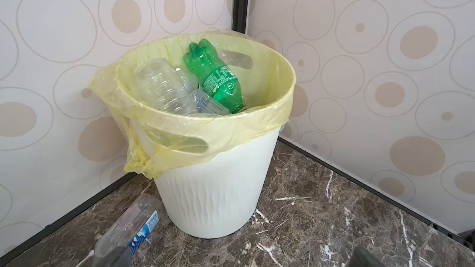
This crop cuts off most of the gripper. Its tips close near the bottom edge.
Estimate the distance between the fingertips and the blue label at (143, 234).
38.7 cm
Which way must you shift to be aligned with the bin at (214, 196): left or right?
left
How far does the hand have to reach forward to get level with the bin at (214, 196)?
20.2 cm
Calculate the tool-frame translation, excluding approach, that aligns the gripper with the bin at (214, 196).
3.7 cm to the left, 14.5 cm down
